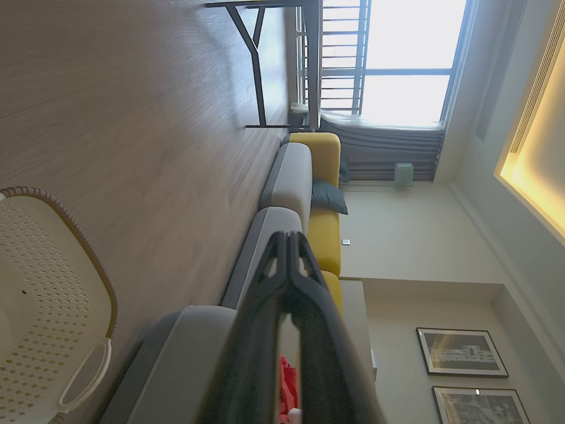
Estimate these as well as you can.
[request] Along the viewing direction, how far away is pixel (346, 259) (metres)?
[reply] 2.775 m
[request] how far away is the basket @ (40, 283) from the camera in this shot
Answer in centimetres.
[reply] 46.8 cm
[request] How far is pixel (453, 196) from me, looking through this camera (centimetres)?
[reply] 365.0 cm
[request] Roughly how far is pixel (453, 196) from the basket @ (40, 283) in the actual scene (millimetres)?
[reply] 4132 mm
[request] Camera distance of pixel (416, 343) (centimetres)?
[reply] 245.2 cm
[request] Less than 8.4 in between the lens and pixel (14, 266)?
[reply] no
